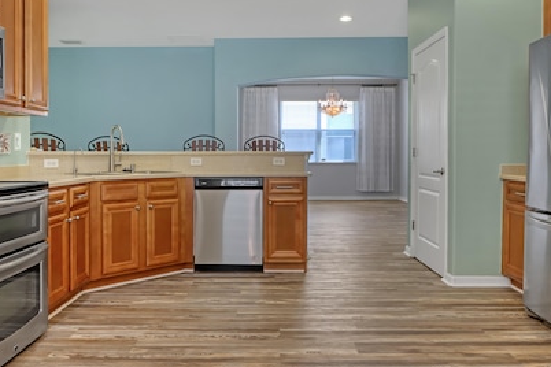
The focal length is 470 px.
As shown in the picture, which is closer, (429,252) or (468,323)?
(468,323)

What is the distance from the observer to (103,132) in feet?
27.3

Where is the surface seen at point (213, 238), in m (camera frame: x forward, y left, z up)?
(4.20, 0.55, -0.48)

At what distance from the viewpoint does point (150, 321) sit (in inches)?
118

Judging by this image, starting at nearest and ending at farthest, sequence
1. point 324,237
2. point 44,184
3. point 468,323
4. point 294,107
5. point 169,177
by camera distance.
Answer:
1. point 44,184
2. point 468,323
3. point 169,177
4. point 324,237
5. point 294,107

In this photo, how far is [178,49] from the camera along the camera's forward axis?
322 inches

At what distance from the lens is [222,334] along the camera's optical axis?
9.16 feet

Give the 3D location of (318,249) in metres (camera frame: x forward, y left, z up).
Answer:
(5.21, -0.46, -0.70)

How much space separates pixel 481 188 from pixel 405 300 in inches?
44.4

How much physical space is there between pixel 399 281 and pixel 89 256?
2435 millimetres

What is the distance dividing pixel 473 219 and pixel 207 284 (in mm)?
2165

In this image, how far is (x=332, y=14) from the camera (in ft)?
20.2

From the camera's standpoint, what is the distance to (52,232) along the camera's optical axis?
114 inches

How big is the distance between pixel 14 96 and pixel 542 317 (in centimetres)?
349

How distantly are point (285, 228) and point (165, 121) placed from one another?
4811mm

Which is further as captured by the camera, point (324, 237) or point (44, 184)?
point (324, 237)

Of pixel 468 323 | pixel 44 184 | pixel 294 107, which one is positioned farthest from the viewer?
pixel 294 107

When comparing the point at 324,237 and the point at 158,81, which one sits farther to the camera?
the point at 158,81

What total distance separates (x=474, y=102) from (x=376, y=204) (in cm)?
572

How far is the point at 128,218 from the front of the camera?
3.72 m

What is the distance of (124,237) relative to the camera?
371cm

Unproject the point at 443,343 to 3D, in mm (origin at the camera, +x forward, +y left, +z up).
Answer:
(2739, -918, -868)

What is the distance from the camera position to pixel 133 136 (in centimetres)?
831
